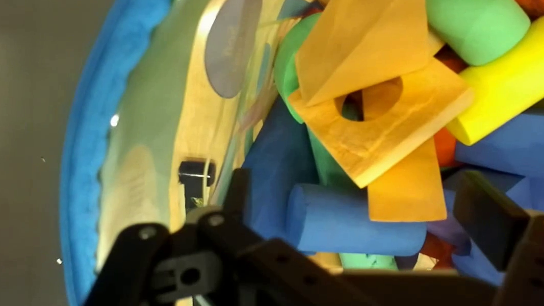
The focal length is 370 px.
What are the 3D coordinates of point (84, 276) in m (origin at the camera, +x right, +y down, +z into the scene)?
(-0.071, 0.047, 0.146)

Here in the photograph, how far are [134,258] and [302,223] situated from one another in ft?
0.44

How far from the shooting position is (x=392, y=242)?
227 mm

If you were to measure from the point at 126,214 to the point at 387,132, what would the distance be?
133 mm

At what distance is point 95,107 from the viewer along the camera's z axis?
116mm

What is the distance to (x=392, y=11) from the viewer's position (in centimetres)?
17.1

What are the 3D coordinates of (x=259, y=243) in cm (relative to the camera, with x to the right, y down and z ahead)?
(-0.3, 2.4, 9.9)

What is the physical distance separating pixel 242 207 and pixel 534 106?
20.3 cm

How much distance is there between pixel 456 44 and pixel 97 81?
185 mm

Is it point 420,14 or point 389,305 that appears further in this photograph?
point 420,14

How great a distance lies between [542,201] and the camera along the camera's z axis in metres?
0.23

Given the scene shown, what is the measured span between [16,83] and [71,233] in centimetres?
213.5

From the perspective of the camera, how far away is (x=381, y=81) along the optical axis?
0.21m

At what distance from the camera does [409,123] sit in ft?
0.64

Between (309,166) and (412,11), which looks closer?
(412,11)

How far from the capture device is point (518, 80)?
0.20m

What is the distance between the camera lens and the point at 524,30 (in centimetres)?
19.5

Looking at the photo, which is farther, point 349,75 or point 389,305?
point 349,75

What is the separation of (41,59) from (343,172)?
1954mm

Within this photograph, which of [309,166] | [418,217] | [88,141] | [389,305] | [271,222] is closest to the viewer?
[389,305]

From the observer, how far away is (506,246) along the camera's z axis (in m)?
0.12

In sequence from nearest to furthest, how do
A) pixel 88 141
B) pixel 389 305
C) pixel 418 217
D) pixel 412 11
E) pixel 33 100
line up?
1. pixel 389 305
2. pixel 88 141
3. pixel 412 11
4. pixel 418 217
5. pixel 33 100

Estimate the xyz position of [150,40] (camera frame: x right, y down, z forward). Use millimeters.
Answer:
(-35, -33, 109)
